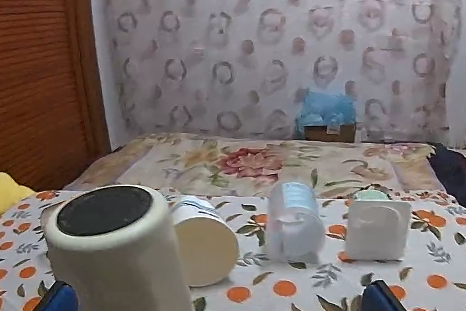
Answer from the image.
> Find the true width of the small white container at (295, 231).
5.3 cm
> Whats the length of the small white container at (295, 231)
8.3 cm
> Along the viewing direction, how far away is the small white container at (295, 231)?
33.1 cm
> How far does the camera sit from the white paper cup at (207, 241)?
30.3 cm
